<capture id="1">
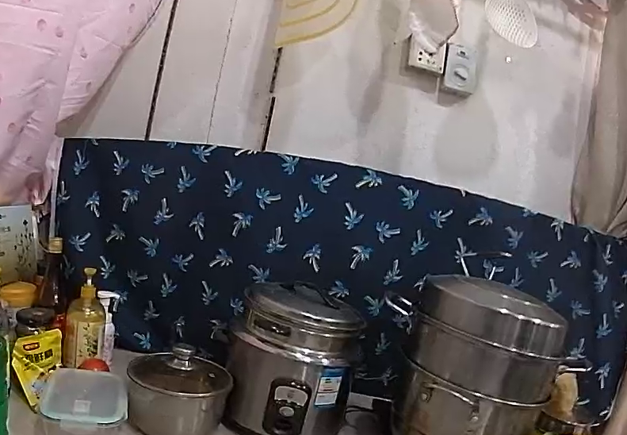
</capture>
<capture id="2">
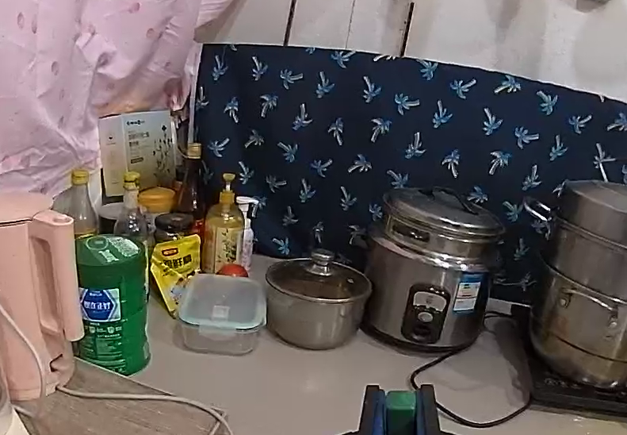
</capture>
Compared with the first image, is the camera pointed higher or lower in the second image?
Lower.
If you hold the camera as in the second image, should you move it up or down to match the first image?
Up.
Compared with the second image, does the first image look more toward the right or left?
Right.
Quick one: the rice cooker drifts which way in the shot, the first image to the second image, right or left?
Right.
